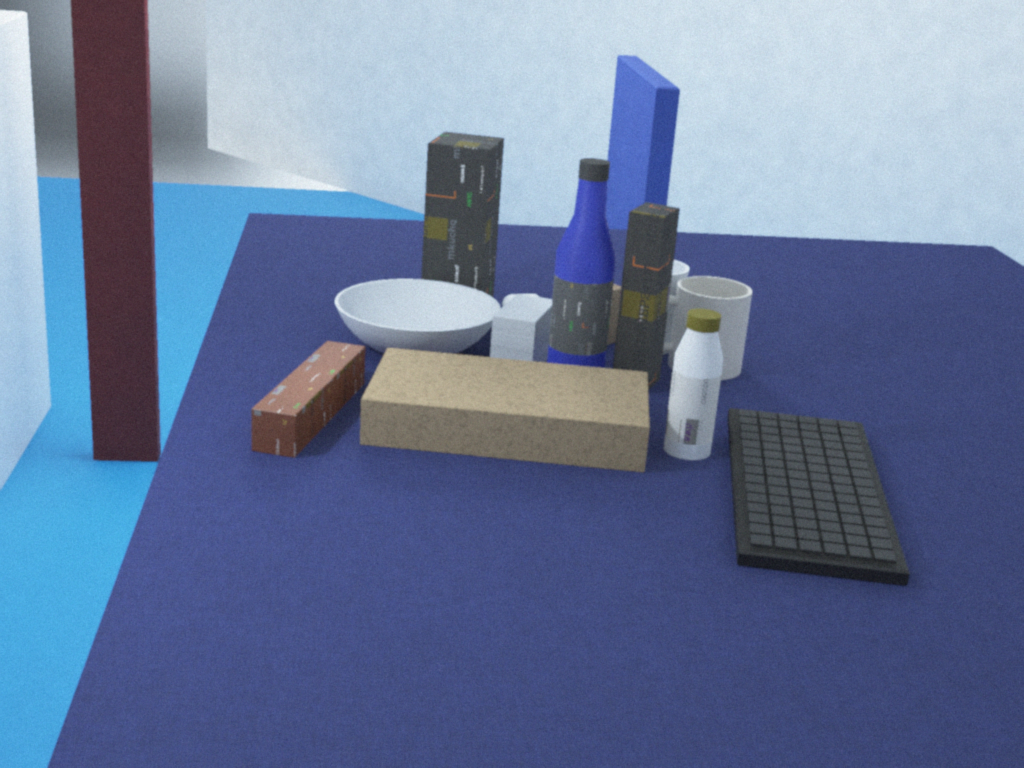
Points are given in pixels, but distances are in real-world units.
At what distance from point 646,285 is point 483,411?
0.249 m

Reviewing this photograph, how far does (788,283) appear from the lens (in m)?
1.769

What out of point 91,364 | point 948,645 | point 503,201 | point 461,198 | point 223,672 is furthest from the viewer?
point 503,201

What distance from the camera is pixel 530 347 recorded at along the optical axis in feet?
4.462

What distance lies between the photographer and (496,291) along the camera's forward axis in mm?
1643

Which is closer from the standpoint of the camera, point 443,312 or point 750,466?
point 750,466

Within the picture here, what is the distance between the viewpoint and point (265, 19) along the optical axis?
19.453 ft

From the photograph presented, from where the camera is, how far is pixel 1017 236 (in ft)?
12.717

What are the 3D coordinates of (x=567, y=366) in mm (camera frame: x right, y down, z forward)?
(54, -17, 1282)

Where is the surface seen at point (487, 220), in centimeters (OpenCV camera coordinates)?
(-2.7, -18.3, 147.7)

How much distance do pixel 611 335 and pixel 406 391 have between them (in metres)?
0.363

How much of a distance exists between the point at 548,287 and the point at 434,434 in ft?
1.770

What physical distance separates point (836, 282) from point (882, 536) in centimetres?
79.7

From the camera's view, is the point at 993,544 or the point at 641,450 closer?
the point at 993,544

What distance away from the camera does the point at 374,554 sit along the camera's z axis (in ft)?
3.282

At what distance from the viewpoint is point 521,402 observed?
1187 mm

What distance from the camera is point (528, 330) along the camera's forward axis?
1.354 m

